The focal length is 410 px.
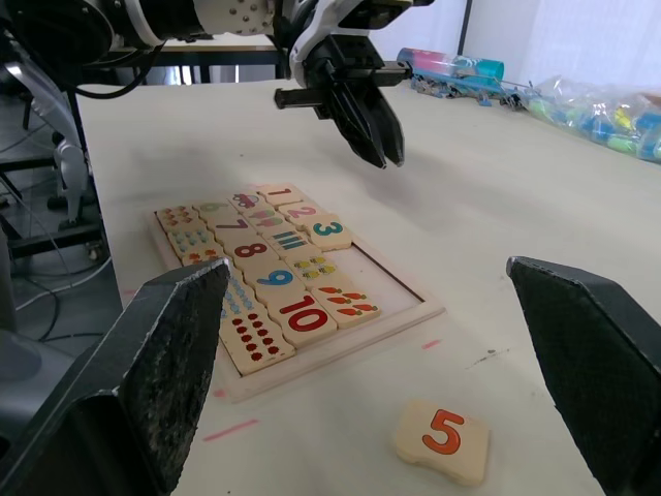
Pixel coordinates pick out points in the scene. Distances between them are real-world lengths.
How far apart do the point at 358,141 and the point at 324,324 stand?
148 millimetres

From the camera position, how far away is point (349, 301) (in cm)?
22.9

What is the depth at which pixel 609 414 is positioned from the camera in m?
0.066

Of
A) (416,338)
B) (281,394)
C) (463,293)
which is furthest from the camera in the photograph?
(463,293)

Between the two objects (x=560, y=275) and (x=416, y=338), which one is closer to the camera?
(x=560, y=275)

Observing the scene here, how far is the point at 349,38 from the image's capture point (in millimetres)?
293

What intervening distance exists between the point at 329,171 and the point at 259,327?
0.239 metres

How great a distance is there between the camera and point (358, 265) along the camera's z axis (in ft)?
0.877

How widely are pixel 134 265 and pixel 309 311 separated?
0.123m

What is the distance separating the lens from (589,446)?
0.072m

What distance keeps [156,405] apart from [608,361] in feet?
0.243

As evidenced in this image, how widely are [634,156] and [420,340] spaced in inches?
19.02

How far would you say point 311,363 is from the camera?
193mm

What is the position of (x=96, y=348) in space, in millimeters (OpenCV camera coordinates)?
(-36, 16, 61)

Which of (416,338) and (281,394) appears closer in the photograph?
(281,394)

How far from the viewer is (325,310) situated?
221 millimetres

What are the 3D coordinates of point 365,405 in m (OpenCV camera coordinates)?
(0.016, 0.070, 0.177)

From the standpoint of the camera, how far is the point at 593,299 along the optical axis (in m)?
0.071

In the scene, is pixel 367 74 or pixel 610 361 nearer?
pixel 610 361

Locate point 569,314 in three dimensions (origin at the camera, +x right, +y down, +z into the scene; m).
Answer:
(0.046, 0.013, 0.077)

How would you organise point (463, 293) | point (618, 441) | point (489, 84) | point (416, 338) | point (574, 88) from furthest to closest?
point (489, 84) > point (574, 88) > point (463, 293) > point (416, 338) > point (618, 441)

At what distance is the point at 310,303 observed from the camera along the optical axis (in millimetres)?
225

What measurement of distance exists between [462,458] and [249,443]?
8.3 cm
